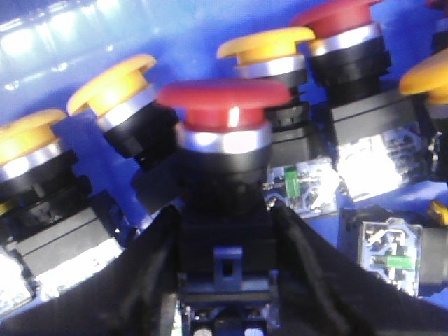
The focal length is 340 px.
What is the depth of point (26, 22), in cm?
14.3
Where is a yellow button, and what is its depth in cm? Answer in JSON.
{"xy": [123, 80], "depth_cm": 12.0}
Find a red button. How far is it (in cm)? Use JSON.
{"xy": [220, 105], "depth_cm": 8.7}
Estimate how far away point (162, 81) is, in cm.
15.1
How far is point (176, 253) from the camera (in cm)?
10.2
